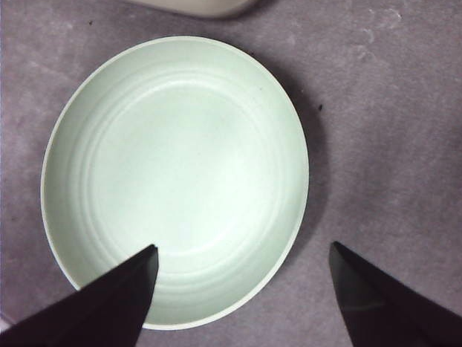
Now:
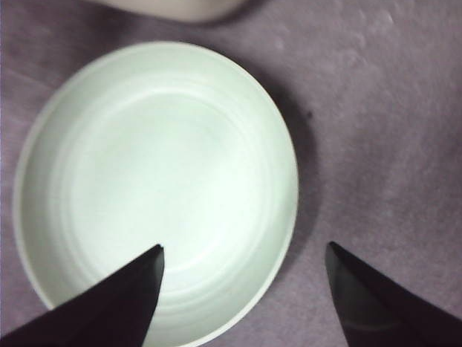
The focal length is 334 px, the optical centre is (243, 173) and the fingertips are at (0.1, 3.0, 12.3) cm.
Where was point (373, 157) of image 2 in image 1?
[381, 148]
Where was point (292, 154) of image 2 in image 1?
[303, 144]
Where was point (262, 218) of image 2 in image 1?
[273, 205]
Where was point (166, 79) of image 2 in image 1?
[183, 72]
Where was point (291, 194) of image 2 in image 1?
[301, 183]
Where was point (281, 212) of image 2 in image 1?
[291, 201]
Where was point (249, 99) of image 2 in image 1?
[263, 92]
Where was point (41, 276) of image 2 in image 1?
[66, 256]
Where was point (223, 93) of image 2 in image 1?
[237, 85]
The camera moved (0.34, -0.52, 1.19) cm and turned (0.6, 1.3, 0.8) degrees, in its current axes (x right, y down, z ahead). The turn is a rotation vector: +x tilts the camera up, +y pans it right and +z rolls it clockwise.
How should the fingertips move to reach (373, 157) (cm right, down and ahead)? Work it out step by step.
Match in image 1: (381, 148)
Lens distortion: small
Corrected for the turn = (381, 148) rotated by (-0.6, -1.3, -0.8) degrees = (372, 150)
Parallax in y = 150 - 157 = -7 px, too small to triangulate
Depth by eye ≈ 21.0 cm
Right of the camera = (x - centre x) * depth / focal length = (373 - 243) * 21.0 / 334 = 8.2 cm
Down from the camera = (y - centre y) * depth / focal length = (157 - 173) * 21.0 / 334 = -1.0 cm
Offset = (right, down, depth) - fingertips = (8.2, -1.0, 21.0) - (0.1, 3.0, 12.3) = (8.1, -4.0, 8.7) cm
Between the fingers? no
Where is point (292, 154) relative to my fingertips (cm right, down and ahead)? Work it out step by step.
Match in image 1: (303, 144)
Lens distortion: small
Corrected for the turn = (303, 144) rotated by (-0.6, -1.3, -0.8) degrees = (295, 147)
Parallax in y = 147 - 154 = -7 px, too small to triangulate
Depth by eye ≈ 19.6 cm
Right of the camera = (x - centre x) * depth / focal length = (292 - 243) * 19.6 / 334 = 2.9 cm
Down from the camera = (y - centre y) * depth / focal length = (154 - 173) * 19.6 / 334 = -1.1 cm
Offset = (right, down, depth) - fingertips = (2.9, -1.1, 19.6) - (0.1, 3.0, 12.3) = (2.8, -4.1, 7.3) cm
Between the fingers? no
